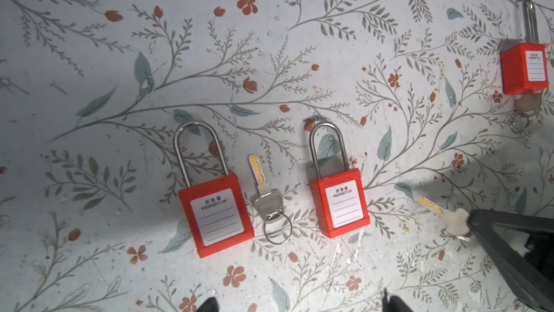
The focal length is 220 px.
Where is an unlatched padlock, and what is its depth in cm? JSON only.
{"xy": [212, 201], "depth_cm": 15.0}
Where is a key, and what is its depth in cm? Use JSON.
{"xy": [269, 202], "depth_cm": 17.7}
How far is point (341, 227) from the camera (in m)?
0.176
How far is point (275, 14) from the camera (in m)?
0.181
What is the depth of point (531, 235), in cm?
19.4
